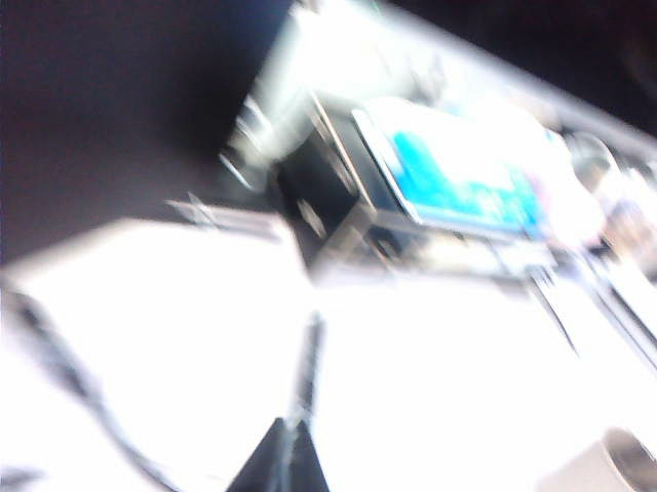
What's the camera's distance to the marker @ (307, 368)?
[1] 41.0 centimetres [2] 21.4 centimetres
1

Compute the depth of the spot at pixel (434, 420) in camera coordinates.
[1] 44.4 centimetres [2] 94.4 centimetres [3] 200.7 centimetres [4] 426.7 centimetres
1

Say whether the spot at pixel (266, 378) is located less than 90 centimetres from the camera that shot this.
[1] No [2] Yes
2

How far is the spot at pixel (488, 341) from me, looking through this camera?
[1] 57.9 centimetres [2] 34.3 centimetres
1

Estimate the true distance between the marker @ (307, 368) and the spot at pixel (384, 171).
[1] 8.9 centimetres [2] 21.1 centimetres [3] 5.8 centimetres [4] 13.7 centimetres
2

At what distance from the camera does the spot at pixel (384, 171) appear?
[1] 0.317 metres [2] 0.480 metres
2

